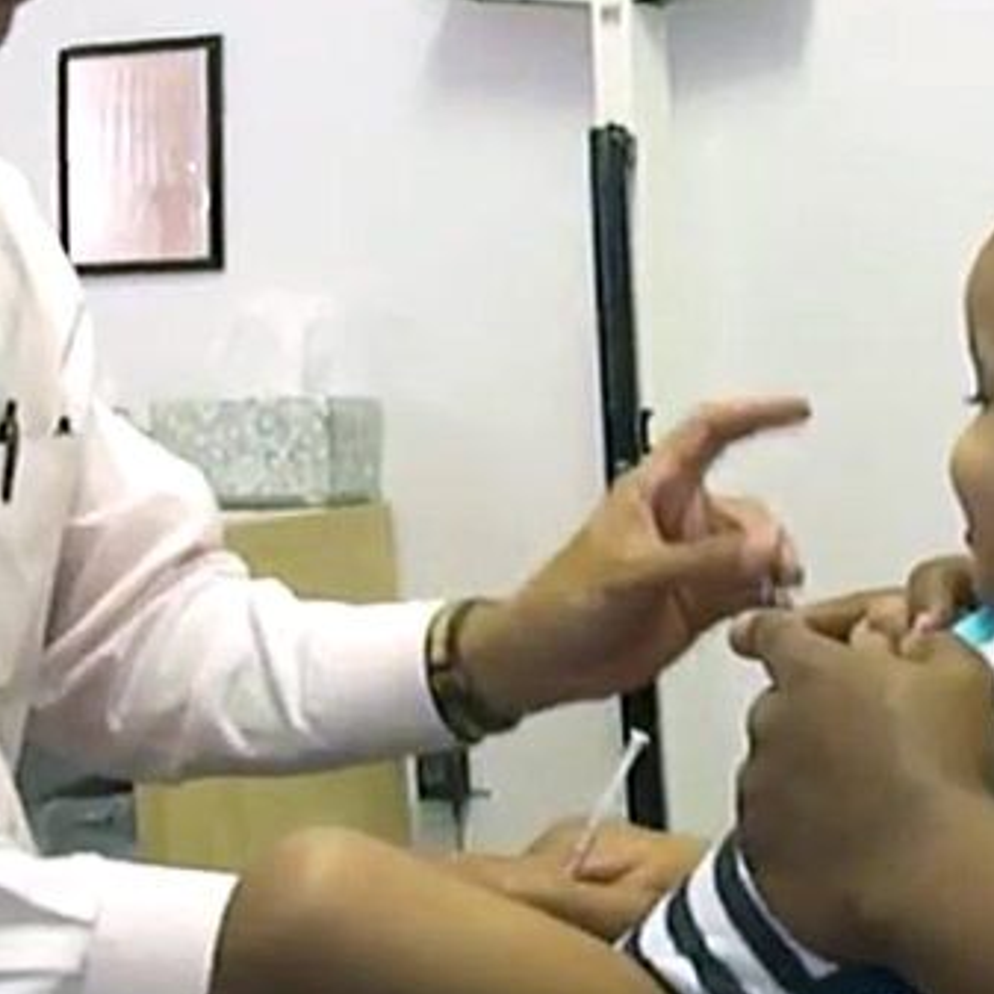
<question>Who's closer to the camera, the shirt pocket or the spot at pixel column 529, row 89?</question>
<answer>The shirt pocket is in front.</answer>
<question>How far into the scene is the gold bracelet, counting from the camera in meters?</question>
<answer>1.61 meters from the camera.</answer>
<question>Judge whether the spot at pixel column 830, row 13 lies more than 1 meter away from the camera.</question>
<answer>yes</answer>
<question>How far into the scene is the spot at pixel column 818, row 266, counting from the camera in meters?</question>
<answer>Approximately 2.35 meters.</answer>
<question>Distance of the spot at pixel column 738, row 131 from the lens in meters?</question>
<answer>Roughly 2.37 meters.</answer>
